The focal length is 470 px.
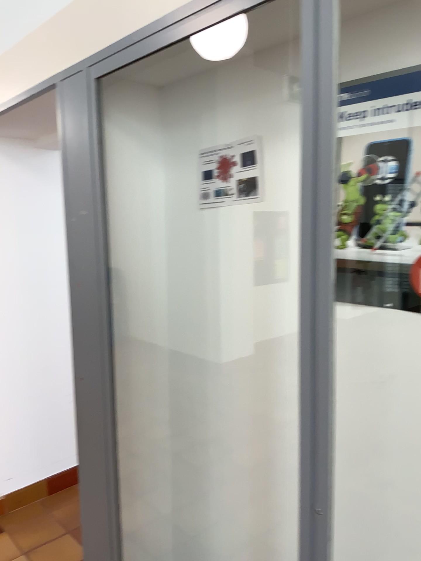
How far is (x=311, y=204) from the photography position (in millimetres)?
908

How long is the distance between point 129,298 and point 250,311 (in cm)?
47

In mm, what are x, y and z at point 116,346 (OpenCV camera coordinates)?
(-349, 269, 1745)

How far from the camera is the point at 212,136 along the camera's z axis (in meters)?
1.67

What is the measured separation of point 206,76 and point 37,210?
1497 mm

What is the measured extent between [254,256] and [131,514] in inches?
42.6

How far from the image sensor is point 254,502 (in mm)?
1675

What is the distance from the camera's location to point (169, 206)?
186 centimetres

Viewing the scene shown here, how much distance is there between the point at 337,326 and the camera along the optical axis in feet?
4.40

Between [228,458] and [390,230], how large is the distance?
1.05 metres

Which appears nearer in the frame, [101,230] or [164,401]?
[101,230]

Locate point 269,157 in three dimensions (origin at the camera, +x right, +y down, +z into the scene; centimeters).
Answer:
(19, -37, 148)

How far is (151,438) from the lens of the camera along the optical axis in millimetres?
1895

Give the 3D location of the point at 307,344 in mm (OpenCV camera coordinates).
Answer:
(196, 140, 938)

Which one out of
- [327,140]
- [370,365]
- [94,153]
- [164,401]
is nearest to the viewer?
[327,140]

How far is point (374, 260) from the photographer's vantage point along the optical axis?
1239 millimetres

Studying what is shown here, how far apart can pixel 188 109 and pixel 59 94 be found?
18.6 inches

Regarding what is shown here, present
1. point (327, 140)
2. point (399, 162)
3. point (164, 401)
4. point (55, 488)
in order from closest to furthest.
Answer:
point (327, 140), point (399, 162), point (164, 401), point (55, 488)

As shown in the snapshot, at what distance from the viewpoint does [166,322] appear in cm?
190

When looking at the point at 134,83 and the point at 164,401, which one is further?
the point at 164,401

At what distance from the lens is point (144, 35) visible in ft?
4.17

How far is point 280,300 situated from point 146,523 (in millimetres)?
1128

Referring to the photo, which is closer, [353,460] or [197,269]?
[353,460]
